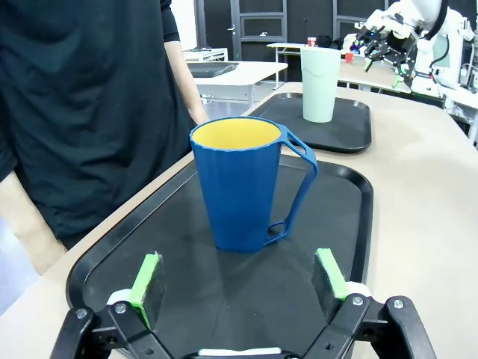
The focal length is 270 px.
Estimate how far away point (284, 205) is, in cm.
32.5
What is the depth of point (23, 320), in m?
0.182
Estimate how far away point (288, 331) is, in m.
0.189
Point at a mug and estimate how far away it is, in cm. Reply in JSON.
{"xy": [243, 188], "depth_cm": 21.5}
